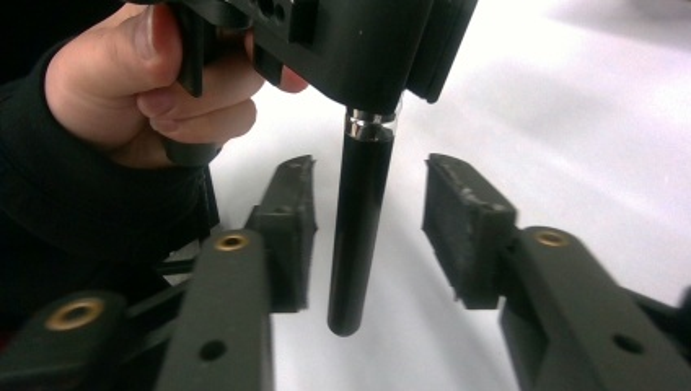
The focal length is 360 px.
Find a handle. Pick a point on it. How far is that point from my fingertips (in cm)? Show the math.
Where the fingertips would meet: pixel (373, 215), depth ≈ 11.2 cm
Handle: pixel (362, 220), depth ≈ 9.6 cm
Forward = object depth - fingertip depth = 9.6 - 11.2 = -1.6 cm
Right of the fingertips ≈ -0.4 cm
Down from the fingertips ≈ 0.0 cm
Distance = √(forward² + right² + down²) = √((-1.6)² + (-0.4)² + 0.0²) = 1.6 cm
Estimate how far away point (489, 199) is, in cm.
7.8
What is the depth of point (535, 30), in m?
0.243
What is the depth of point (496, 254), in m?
0.078
